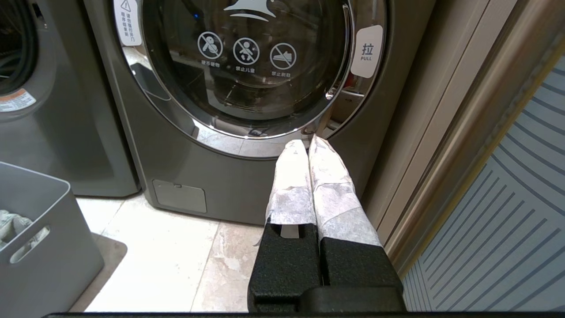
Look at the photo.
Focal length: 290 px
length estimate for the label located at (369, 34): 3.7 inches
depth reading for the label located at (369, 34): 21.5 inches
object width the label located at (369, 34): 2.0 inches
